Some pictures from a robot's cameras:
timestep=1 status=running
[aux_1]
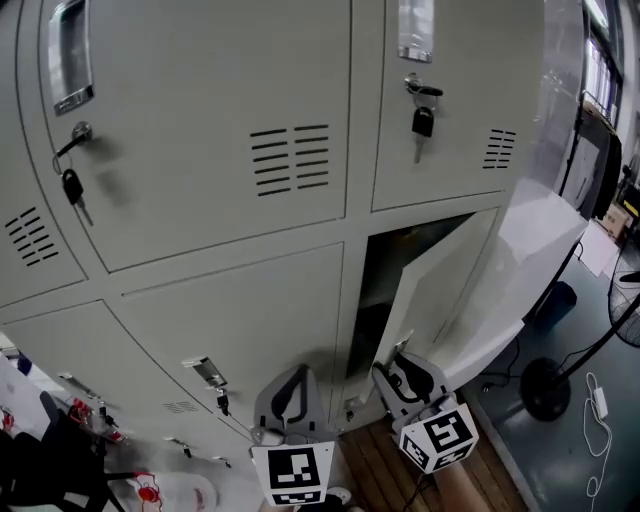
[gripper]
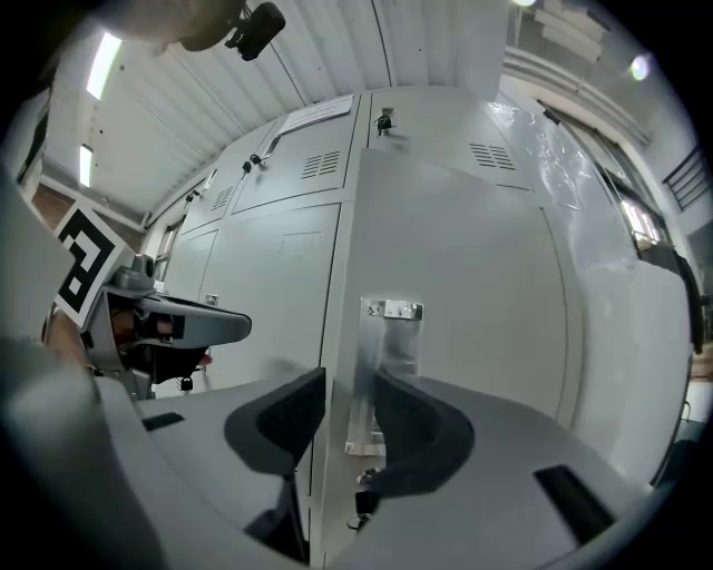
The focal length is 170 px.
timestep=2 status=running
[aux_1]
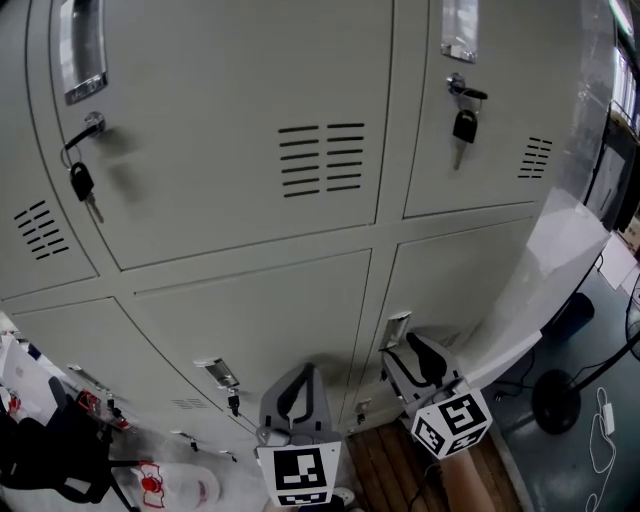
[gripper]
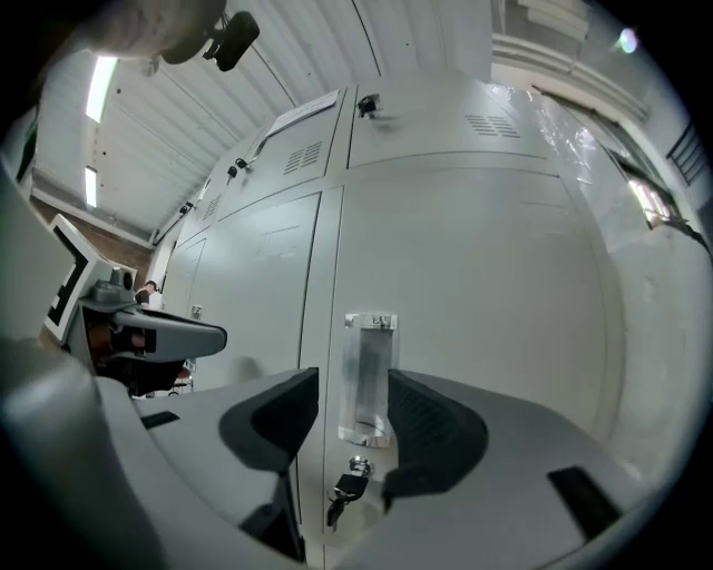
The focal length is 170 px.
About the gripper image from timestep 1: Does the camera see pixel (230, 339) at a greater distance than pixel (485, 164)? Nope
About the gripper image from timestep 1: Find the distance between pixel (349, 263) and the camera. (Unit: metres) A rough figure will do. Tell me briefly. 0.19 metres or so.
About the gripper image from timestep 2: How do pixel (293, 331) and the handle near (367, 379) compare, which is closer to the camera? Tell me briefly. The handle near (367, 379) sits closer.
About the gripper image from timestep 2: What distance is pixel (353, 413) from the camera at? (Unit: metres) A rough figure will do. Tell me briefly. Close to 0.12 metres.
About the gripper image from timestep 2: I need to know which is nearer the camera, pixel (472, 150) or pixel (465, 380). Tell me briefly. Going with pixel (465, 380).
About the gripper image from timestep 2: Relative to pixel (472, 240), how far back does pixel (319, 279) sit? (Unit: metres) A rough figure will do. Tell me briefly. About 0.04 metres further away.
